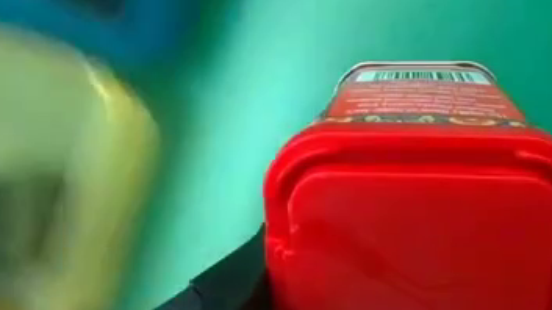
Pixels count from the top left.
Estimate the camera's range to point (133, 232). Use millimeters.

approx. 246 mm

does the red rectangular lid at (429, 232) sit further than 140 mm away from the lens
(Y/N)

N

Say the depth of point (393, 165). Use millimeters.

approx. 70 mm

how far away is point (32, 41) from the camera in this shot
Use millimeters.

approx. 244 mm

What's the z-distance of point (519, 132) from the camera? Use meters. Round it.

approx. 0.07 m

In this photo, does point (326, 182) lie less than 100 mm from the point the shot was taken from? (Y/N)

Y

